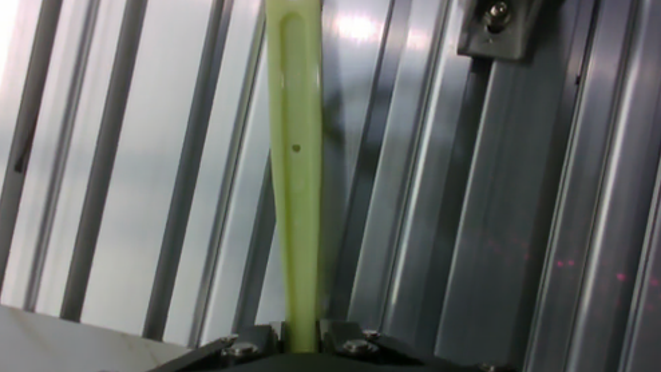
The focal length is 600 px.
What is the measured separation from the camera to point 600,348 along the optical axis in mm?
317

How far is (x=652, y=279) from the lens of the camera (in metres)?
0.316

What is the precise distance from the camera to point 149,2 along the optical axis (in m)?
0.342

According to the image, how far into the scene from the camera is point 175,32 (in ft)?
1.119

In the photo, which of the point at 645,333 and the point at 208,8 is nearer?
the point at 645,333

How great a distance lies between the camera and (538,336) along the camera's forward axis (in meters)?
0.319

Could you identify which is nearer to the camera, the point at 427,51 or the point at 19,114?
the point at 427,51

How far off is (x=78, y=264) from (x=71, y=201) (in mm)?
36

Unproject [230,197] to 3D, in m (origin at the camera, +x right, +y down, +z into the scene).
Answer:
(-0.055, 0.006, 0.335)

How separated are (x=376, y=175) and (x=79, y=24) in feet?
0.638

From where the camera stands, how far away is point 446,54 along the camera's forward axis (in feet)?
1.072

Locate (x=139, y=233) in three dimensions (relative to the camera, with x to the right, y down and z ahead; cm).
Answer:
(-10.7, 2.7, 33.8)

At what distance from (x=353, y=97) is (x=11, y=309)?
0.756ft

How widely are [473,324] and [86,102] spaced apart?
249mm

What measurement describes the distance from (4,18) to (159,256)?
0.170 m

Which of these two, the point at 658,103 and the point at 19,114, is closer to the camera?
the point at 658,103

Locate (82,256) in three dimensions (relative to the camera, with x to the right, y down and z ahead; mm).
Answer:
(-141, 40, 340)

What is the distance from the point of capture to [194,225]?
336mm

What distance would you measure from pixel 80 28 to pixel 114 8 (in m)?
0.023

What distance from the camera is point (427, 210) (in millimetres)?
325

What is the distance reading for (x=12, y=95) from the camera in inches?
13.85
